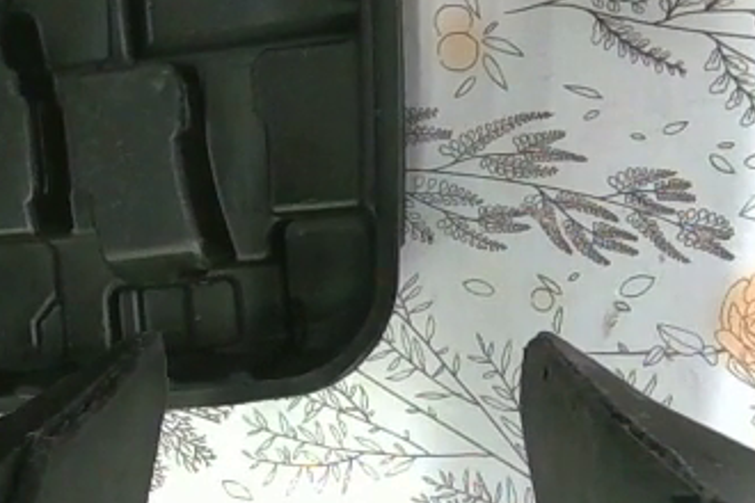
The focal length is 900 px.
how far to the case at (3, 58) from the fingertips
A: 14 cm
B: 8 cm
A: 14 cm
